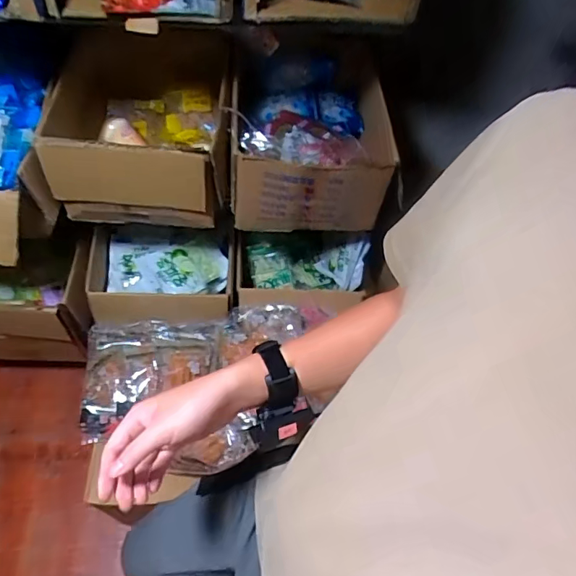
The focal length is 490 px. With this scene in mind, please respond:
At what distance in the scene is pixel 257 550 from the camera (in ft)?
2.04

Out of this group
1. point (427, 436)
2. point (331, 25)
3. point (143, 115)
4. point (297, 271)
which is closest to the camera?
point (427, 436)

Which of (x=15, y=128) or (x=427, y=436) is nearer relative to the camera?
(x=427, y=436)

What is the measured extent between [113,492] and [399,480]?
28.5cm

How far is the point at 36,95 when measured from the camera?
1057 mm

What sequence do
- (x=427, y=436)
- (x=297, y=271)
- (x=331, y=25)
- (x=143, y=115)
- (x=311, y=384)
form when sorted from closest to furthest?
(x=427, y=436), (x=311, y=384), (x=331, y=25), (x=143, y=115), (x=297, y=271)

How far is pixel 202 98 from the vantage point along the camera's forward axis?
125.3cm

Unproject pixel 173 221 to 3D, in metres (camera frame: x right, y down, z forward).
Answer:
(-0.257, -0.150, 1.093)

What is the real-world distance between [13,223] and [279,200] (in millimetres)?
528

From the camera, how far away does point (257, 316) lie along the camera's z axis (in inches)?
51.01

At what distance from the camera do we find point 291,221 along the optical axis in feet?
3.61

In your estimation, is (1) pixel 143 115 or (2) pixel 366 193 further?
(1) pixel 143 115

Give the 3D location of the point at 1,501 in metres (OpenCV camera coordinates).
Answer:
(-0.833, 0.619, 1.418)

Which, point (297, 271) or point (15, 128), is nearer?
point (15, 128)

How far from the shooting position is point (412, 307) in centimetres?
36.8

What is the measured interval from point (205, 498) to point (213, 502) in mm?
17

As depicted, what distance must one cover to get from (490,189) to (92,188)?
871 mm

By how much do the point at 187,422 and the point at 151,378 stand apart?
2.512 ft

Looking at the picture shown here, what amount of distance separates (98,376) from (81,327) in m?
0.15

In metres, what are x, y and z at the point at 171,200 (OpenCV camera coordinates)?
(-0.244, -0.184, 1.028)

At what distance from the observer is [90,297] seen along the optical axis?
46.85 inches

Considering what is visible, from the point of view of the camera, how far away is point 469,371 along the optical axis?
286mm

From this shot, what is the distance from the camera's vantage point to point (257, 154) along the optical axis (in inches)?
38.89
